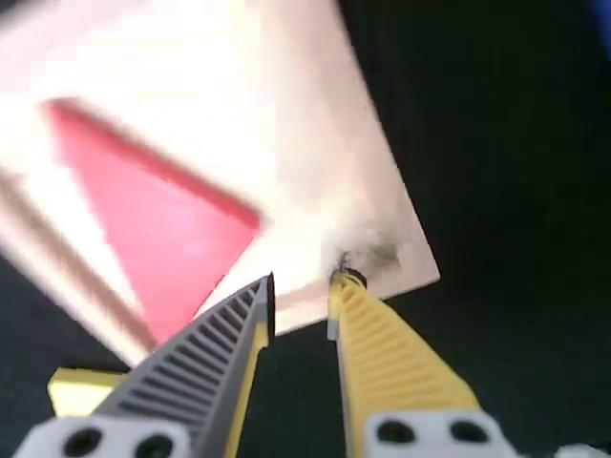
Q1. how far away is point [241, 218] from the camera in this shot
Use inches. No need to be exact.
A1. The depth is 5 inches.

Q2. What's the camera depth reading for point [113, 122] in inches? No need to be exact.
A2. 5 inches from the camera.

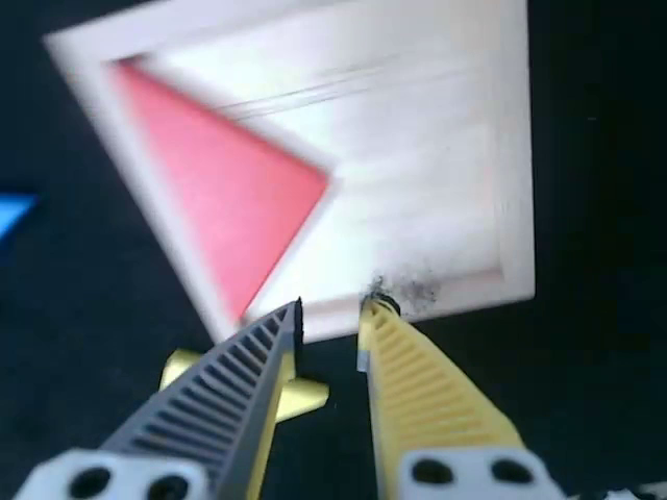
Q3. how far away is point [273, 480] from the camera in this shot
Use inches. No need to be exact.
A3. The depth is 9 inches.

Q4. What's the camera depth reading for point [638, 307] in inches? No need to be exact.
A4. 7 inches from the camera.

